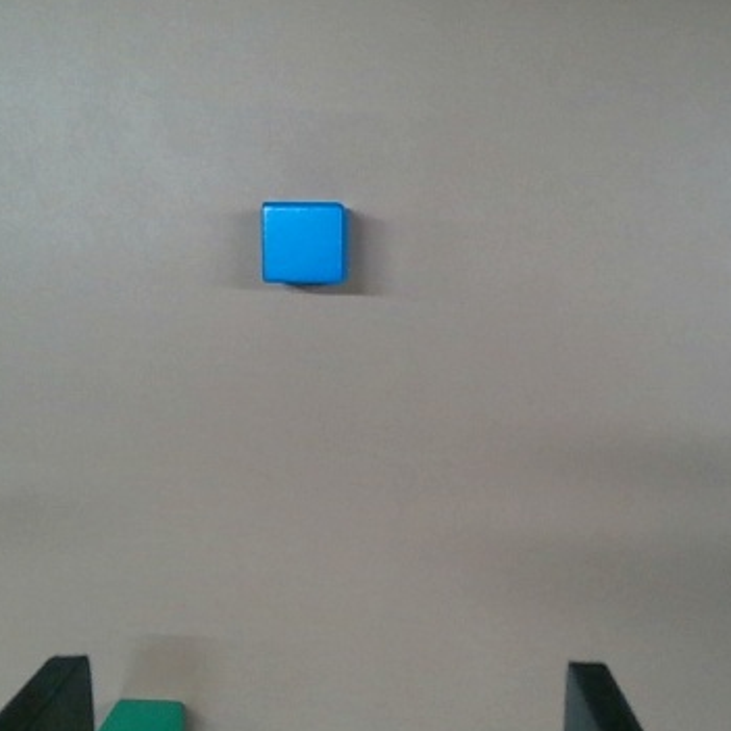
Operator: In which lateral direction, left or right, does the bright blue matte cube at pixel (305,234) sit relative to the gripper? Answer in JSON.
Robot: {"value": "left"}
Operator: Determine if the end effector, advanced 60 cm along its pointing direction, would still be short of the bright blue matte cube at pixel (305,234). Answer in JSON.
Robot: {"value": false}
